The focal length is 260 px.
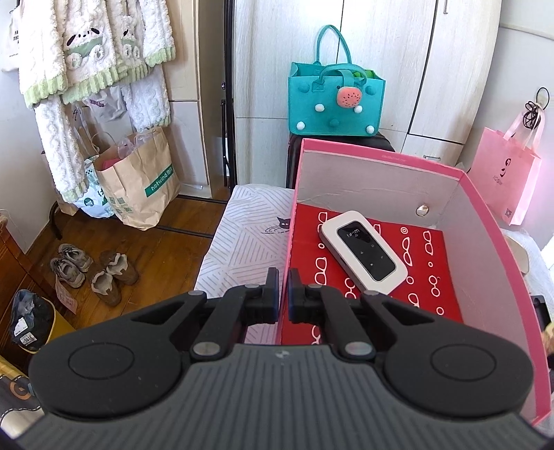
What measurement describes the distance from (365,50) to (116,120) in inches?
43.98

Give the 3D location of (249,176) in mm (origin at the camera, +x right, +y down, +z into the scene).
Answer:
(-137, -163, 1128)

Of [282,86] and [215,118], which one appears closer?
[282,86]

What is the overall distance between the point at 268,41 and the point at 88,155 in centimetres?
100.0

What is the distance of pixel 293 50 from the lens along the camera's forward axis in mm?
756

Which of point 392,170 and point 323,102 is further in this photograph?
point 323,102

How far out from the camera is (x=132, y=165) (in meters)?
0.803

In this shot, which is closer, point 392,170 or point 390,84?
point 392,170

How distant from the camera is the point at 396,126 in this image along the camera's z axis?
951 mm

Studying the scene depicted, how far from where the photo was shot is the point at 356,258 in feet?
0.793

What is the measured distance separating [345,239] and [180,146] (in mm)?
1090

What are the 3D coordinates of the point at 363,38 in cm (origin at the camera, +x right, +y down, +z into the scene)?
(28.9, -61.0, 71.4)

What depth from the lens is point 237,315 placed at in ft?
0.248

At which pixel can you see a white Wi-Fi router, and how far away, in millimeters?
(364, 250), 250 millimeters

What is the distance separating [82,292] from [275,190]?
1.060m

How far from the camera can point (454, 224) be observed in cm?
26.6

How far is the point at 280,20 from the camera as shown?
0.681 m

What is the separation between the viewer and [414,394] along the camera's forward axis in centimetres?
4.1
